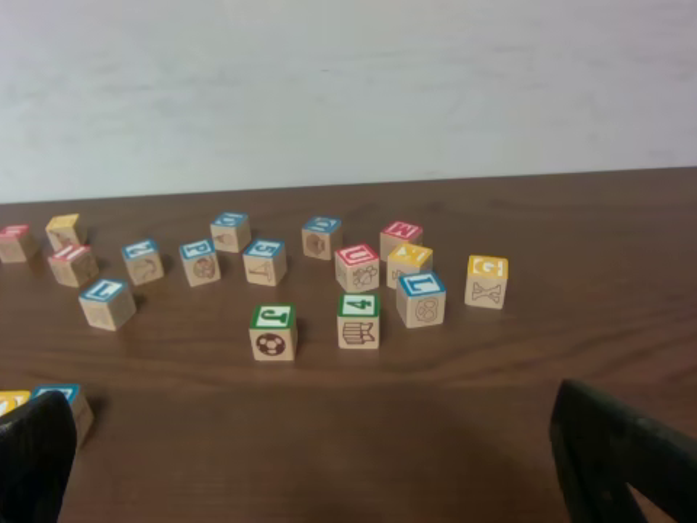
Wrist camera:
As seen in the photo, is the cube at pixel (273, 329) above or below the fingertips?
above
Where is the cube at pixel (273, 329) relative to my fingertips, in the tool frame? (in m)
0.022 left, 0.113 down, 0.213 forward
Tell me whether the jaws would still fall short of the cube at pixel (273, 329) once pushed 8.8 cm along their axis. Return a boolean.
true
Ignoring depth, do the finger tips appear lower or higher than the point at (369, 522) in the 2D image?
higher
